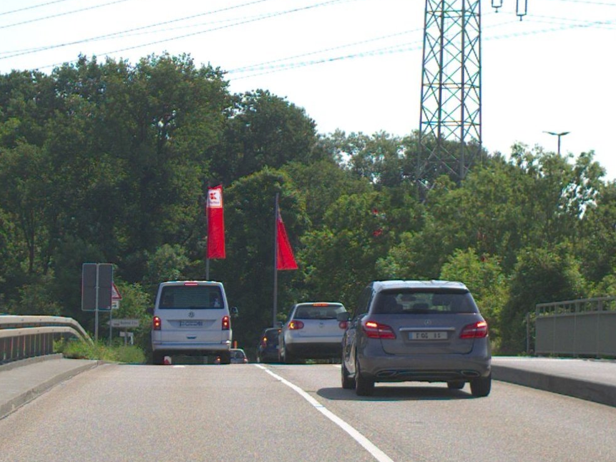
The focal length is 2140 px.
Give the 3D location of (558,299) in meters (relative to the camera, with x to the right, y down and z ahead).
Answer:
(6.20, 1.68, 53.35)

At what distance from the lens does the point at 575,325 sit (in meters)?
47.8

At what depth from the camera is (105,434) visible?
19371mm

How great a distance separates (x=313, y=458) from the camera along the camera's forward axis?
17.0 meters

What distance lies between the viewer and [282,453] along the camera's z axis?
1753 centimetres

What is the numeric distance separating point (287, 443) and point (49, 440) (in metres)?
2.08

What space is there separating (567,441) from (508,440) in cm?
54

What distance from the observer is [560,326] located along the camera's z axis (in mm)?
49681

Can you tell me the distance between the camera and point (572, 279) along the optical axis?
53897 mm

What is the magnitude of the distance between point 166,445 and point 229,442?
0.73 meters

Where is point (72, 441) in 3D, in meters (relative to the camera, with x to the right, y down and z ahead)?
(-2.05, 1.82, 18.52)

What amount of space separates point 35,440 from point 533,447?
432 cm

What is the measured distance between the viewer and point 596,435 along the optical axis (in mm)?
20115

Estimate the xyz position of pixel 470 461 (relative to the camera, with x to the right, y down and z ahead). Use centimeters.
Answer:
(129, 181, 1695)

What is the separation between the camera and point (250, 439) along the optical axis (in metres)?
19.0

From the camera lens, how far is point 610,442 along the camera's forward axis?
1920 cm
